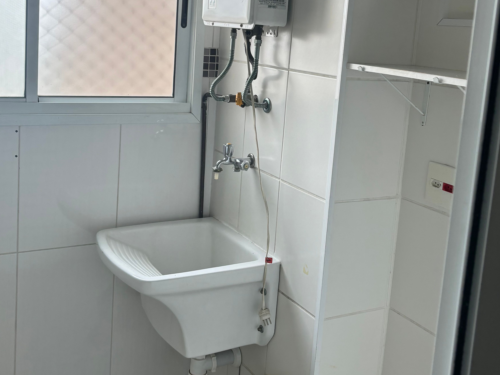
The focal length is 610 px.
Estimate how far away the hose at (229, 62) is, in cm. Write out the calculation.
Endpoints: (232, 28), (223, 101)
True size ≈ 23.9 cm
Size in the image = √((232 − 223)² + (101 − 28)²) = 74 px
Depth = focal length × true size ÷ size in the image = 610 × 23.9 ÷ 74 = 197.0 cm
